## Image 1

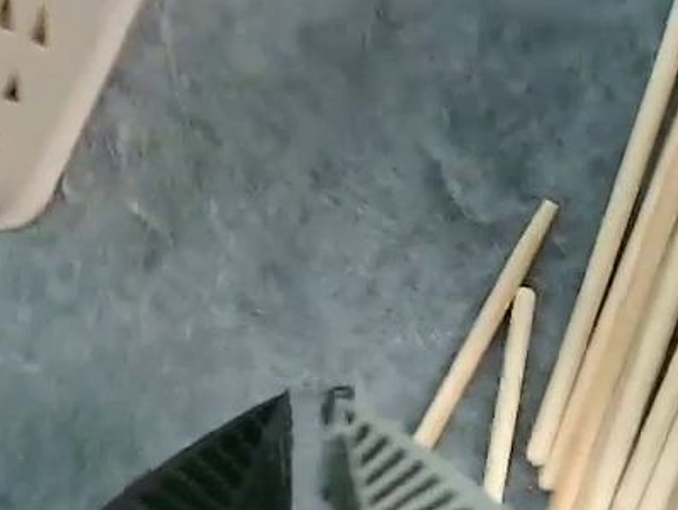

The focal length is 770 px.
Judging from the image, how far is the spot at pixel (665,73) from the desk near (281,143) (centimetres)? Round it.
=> 10
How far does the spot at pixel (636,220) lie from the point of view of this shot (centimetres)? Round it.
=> 20
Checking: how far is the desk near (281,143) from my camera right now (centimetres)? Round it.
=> 21
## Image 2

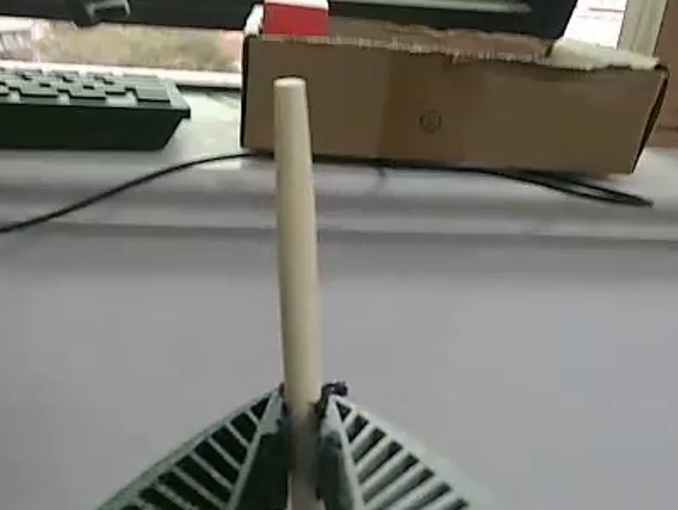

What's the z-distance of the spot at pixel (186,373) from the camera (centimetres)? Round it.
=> 40
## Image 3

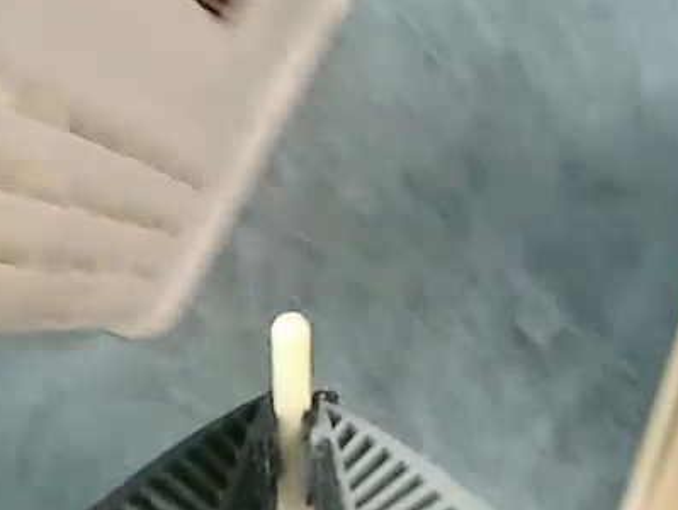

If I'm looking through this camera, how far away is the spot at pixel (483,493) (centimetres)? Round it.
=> 23
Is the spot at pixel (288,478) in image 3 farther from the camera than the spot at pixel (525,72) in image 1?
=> No.
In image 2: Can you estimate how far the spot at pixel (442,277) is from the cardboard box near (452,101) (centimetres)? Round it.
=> 10
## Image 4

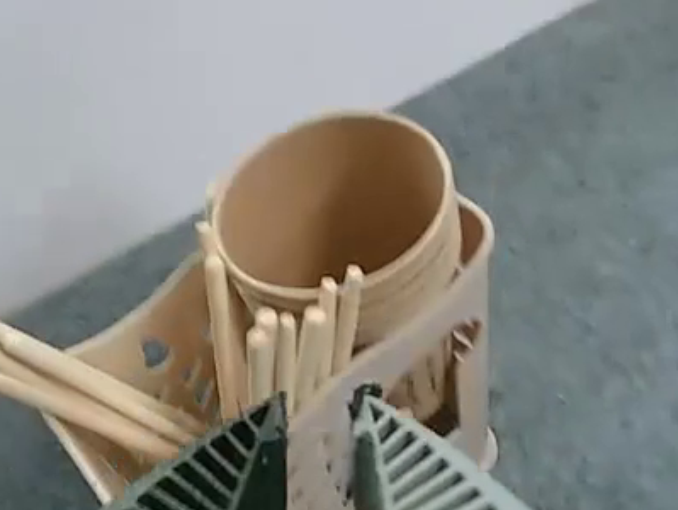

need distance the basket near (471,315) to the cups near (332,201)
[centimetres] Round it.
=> 6
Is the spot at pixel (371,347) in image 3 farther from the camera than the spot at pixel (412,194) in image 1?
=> Yes.
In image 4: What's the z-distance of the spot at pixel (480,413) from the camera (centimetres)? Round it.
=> 33
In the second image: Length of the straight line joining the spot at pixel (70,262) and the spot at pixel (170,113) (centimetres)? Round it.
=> 9
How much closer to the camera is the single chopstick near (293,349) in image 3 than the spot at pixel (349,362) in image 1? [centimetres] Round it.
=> 9
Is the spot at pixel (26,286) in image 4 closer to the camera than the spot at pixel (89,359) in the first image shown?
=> No.
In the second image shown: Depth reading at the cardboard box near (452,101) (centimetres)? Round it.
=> 34
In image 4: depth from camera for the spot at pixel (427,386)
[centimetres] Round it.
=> 28
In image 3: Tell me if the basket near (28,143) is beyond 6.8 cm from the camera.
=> Yes.
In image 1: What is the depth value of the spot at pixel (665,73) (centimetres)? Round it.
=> 19
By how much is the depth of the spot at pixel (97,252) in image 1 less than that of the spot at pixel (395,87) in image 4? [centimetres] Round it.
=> 33
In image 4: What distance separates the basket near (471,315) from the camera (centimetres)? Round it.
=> 26
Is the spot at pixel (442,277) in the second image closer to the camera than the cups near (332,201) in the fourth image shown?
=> No.
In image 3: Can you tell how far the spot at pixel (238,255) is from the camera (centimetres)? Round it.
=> 25
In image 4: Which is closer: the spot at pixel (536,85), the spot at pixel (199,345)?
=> spot at pixel (199,345)
